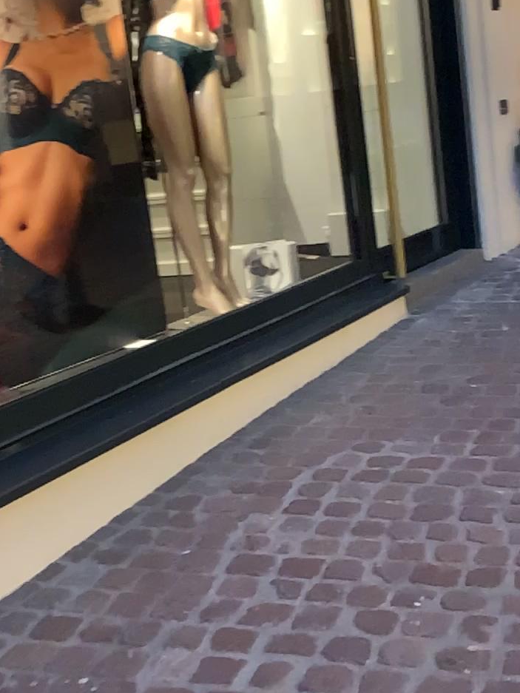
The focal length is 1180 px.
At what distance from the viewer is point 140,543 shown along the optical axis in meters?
2.97

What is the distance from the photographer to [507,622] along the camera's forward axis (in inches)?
94.8

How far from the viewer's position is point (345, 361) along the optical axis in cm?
425

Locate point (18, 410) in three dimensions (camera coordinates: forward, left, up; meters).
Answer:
(3.13, 0.64, -0.17)

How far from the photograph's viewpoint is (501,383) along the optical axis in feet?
12.6

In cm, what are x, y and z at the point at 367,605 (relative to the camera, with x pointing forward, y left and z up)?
(254, -23, -55)

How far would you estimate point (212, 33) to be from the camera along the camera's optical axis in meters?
4.51

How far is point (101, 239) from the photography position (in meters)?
4.29

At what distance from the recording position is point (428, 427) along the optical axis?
354 centimetres

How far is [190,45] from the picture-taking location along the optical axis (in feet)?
14.6

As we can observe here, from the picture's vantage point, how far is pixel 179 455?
3.41 meters

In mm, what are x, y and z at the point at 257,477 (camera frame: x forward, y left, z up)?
(3320, 9, -367)
